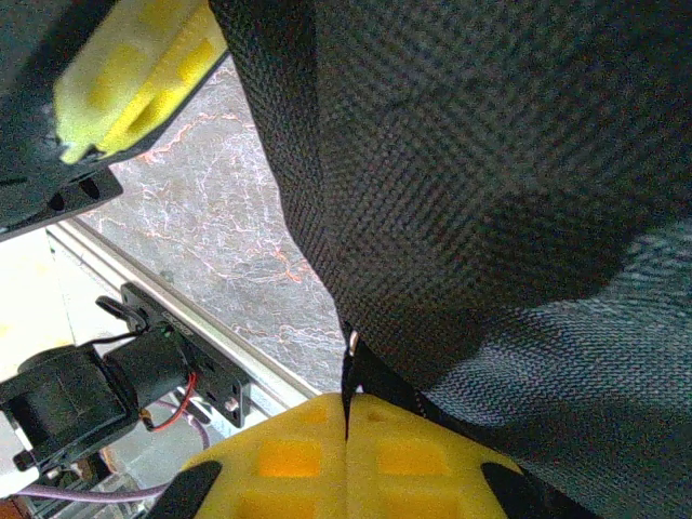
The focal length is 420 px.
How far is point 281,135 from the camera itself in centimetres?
6.4

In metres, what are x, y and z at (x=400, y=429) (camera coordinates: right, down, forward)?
(0.009, 0.030, 0.074)

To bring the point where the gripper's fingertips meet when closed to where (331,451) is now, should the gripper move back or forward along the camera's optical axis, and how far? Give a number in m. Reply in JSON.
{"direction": "back", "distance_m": 0.026}

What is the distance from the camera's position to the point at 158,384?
1.278 ft

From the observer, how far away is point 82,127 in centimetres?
5.5

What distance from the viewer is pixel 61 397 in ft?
1.053

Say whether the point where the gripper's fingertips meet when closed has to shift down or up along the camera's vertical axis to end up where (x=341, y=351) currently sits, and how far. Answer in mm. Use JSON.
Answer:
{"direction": "down", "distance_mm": 29}

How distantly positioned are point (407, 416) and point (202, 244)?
0.299m

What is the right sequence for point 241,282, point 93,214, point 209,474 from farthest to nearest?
point 93,214
point 241,282
point 209,474

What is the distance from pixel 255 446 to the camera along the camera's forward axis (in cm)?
6.9

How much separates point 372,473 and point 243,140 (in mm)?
244

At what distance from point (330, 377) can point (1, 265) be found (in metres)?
0.525

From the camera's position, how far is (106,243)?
47.2 cm

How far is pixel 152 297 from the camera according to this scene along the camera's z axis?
0.442 metres

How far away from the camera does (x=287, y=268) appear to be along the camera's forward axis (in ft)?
0.946

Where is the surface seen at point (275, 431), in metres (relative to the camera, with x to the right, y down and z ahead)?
(-0.013, 0.030, 0.073)

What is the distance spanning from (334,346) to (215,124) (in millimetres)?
169

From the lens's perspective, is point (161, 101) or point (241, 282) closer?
point (161, 101)

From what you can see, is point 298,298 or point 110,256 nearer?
point 298,298

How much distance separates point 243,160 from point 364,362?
0.712 feet

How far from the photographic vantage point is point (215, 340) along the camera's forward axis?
388 mm

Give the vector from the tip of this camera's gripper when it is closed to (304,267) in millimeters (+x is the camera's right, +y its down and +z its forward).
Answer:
(-30, -28, 183)

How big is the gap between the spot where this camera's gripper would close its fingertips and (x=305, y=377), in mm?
236

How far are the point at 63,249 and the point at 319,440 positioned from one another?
63.0cm

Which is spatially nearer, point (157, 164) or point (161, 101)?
point (161, 101)

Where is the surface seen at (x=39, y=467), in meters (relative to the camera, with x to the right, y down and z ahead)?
(-0.223, 0.152, 0.301)

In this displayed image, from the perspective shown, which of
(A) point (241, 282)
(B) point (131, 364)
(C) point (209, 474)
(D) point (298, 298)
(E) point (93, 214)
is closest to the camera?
(C) point (209, 474)
